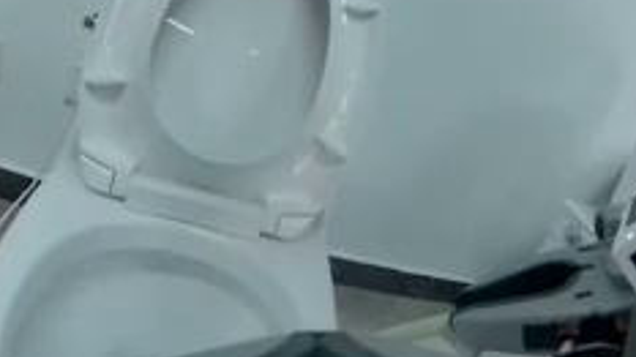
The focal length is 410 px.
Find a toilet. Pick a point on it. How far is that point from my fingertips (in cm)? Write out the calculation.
Where the fingertips would meet: pixel (352, 322), depth ≈ 11.0 cm
Toilet: pixel (170, 233), depth ≈ 49.3 cm
Ahead = object depth - fingertip depth = 49.3 - 11.0 = 38.3 cm
Right of the fingertips ≈ -20.1 cm
Down from the fingertips ≈ 7.3 cm
Distance = √(ahead² + right² + down²) = √(38.3² + (-20.1)² + 7.3²) = 43.9 cm
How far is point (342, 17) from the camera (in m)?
0.516
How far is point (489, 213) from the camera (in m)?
1.115
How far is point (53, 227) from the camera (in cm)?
39.7
